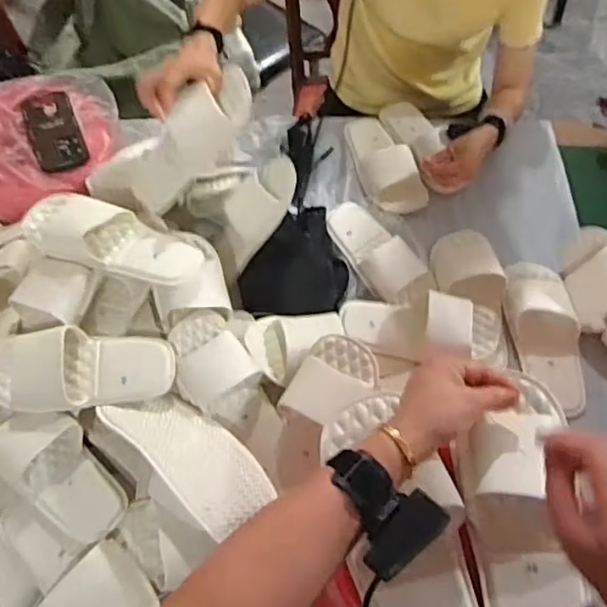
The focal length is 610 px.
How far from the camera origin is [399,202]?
3.414ft

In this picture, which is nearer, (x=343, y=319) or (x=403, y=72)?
(x=343, y=319)

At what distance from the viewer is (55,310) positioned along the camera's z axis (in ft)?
2.57

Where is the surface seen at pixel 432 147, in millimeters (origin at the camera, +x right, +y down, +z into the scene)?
(223, -270, 1060)

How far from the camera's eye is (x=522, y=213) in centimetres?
109.8

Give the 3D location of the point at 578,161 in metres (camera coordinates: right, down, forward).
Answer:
(0.493, -0.254, 1.101)

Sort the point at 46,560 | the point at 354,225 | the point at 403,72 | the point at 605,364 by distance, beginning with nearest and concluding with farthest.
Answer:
the point at 46,560
the point at 605,364
the point at 354,225
the point at 403,72

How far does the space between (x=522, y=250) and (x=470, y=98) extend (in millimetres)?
450

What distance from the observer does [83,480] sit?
0.77 m

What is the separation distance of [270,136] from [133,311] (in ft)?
1.60

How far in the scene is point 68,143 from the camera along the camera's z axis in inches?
39.48

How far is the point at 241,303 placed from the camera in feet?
3.09

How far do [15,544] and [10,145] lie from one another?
24.31 inches

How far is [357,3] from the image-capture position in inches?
44.46

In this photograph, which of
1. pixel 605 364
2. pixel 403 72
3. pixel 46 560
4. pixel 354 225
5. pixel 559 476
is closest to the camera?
pixel 559 476

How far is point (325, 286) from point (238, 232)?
0.17 metres

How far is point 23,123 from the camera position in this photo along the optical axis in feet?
3.35

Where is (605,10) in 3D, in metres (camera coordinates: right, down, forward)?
(1.092, -1.058, 2.221)

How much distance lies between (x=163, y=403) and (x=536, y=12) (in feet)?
2.94

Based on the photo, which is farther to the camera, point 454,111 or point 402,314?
point 454,111

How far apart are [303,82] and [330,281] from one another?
0.82 m

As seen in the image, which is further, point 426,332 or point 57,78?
point 57,78

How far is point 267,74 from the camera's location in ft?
5.23
